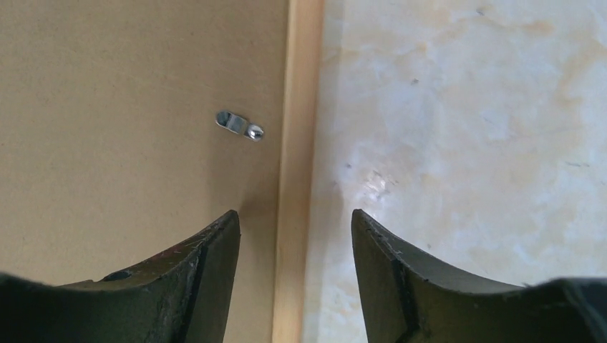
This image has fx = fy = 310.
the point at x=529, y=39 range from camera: 15.7 centimeters
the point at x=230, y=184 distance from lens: 16.1 centimeters
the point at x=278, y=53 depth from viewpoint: 15.0 centimeters
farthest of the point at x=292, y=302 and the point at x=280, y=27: the point at x=292, y=302
